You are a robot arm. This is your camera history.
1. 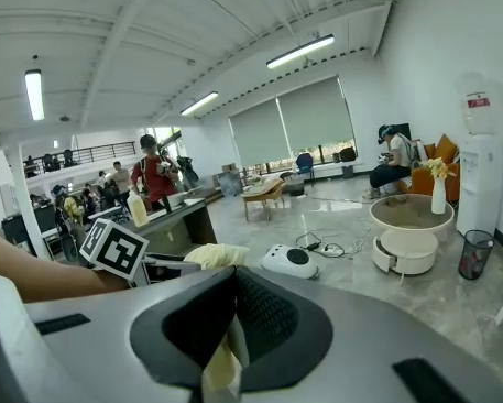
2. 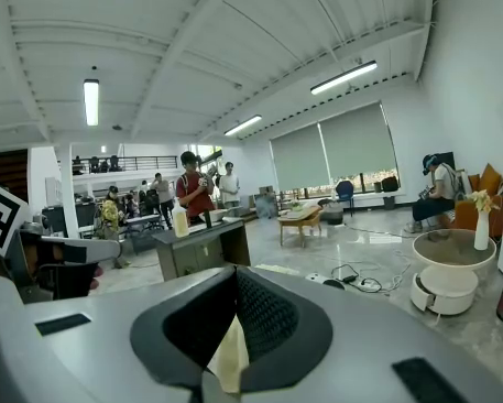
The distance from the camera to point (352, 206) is 11.6 feet.
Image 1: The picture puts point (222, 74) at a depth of 8.3 feet.
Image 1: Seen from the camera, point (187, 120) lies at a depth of 15.0 feet.
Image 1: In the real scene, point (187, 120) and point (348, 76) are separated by 15.0 feet, point to point.
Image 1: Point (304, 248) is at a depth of 5.5 feet.
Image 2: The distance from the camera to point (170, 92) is 7.6 feet.
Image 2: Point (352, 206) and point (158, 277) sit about 13.1 feet from each other.
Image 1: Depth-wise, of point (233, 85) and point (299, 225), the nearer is point (299, 225).
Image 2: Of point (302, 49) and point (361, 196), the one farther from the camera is point (361, 196).
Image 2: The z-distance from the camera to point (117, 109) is 7.3 feet.
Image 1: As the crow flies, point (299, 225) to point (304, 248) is 1.9 feet.
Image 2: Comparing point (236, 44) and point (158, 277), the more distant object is point (158, 277).
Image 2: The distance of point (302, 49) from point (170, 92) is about 7.3 feet.
